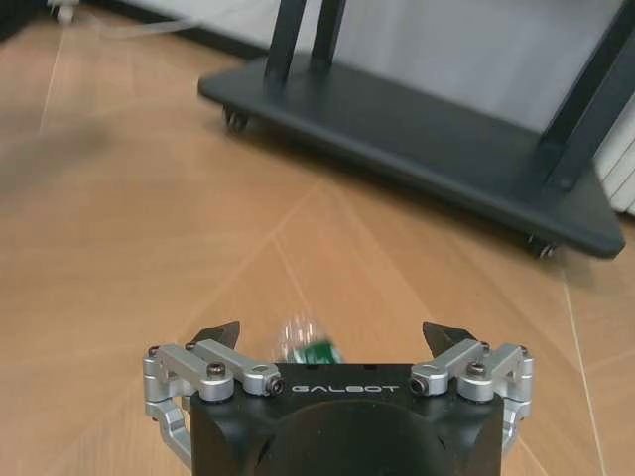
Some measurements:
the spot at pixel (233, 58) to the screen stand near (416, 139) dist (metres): 0.659
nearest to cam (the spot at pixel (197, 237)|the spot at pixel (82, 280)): spot at pixel (82, 280)
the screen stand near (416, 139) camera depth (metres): 0.659
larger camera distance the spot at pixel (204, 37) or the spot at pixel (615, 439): spot at pixel (204, 37)
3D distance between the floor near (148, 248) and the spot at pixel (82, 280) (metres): 0.077
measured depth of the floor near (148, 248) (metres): 0.452
